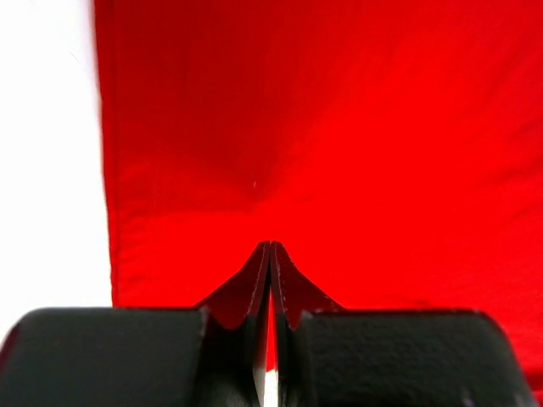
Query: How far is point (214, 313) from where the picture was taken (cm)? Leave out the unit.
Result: 7.2
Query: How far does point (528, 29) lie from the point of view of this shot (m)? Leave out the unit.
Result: 0.113
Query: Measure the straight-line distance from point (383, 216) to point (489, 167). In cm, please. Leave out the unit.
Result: 5.3
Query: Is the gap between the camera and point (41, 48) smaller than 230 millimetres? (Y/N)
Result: Y.
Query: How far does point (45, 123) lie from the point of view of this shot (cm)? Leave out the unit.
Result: 13.3
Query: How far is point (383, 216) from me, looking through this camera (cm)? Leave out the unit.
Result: 17.2
